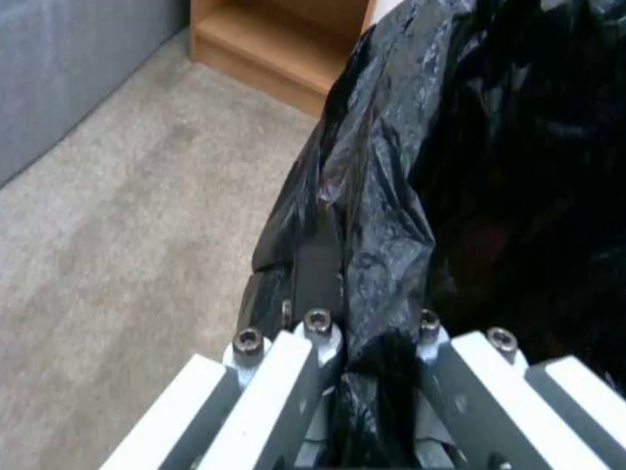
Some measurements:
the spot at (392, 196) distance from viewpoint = 105 millimeters
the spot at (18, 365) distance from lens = 396 millimeters
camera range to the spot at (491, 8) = 150 millimeters
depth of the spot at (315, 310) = 99 millimeters
